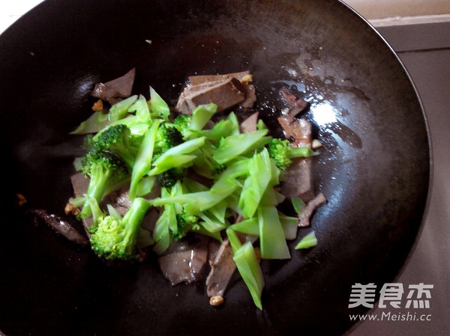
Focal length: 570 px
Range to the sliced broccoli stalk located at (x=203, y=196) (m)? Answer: ~0.355 metres
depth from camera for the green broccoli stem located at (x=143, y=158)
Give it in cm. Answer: ~36.7 centimetres
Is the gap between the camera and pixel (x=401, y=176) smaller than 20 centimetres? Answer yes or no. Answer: No
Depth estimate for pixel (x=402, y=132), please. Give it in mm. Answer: ~356 millimetres
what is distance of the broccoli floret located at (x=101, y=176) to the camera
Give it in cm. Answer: ~36.6 centimetres
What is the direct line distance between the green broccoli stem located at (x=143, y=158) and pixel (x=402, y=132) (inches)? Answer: ~6.5 inches
